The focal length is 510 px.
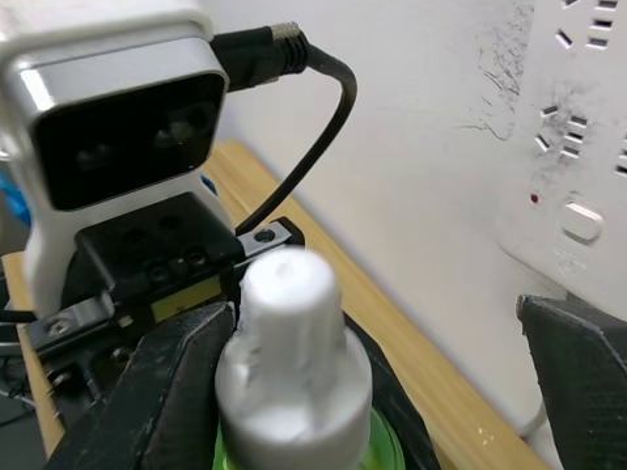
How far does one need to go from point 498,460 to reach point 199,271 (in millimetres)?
288

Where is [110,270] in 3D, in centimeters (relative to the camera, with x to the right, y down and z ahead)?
(-5.5, 1.0, 14.0)

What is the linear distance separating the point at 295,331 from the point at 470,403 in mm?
333

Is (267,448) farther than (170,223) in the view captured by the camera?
No

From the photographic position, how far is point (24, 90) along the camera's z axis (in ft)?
0.318

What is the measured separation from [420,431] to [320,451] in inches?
2.66

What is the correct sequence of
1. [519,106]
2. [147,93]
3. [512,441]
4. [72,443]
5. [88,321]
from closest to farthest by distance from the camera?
1. [72,443]
2. [147,93]
3. [88,321]
4. [519,106]
5. [512,441]

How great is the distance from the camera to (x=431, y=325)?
41.7 cm

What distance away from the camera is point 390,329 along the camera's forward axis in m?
0.427

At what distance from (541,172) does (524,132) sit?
0.018m

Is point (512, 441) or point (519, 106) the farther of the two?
point (512, 441)

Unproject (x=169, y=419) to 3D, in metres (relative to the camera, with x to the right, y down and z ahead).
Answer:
(-0.019, 0.024, 0.066)

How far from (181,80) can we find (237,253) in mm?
56

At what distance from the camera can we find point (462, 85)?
29.7 centimetres

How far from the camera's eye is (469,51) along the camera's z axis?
0.932 ft

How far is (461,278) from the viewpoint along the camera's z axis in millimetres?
361

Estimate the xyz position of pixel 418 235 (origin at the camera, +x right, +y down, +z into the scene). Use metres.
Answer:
(0.081, 0.000, 0.392)

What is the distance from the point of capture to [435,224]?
0.368 m

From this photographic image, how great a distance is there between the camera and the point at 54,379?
13.5cm

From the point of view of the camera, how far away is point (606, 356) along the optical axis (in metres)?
0.070

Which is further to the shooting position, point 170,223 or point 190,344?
point 170,223

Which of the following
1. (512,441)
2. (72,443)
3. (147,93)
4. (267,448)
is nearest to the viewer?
(72,443)

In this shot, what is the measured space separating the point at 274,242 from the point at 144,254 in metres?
0.038
